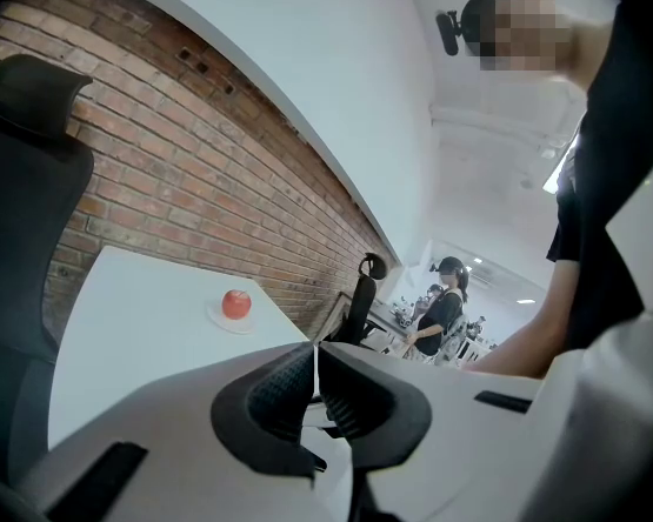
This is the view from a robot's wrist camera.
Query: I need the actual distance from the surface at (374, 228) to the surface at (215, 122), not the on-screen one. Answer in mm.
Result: Approximately 1527 mm.
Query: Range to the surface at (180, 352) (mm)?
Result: The depth is 255 mm.
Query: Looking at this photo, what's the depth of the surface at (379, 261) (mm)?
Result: Its depth is about 1175 mm.
